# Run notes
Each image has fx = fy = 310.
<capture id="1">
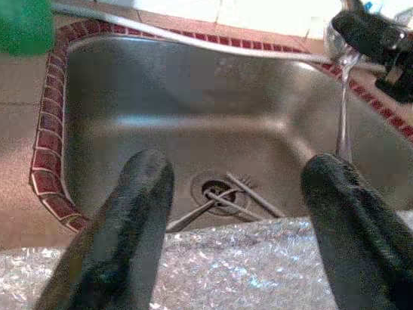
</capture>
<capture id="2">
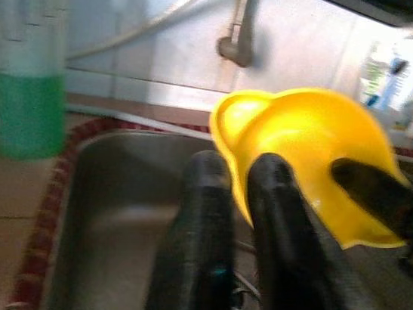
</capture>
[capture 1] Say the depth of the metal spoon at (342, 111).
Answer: Roughly 46.5 centimeters.
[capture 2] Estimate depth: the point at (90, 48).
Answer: Looks like 42.8 centimeters.
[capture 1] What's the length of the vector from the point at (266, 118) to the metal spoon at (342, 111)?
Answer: Roughly 14.1 centimeters.
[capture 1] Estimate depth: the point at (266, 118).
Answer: Somewhere near 56.4 centimeters.
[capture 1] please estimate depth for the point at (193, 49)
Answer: Depth: 43.8 centimeters.
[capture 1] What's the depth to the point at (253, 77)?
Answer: 50.4 centimeters or so.
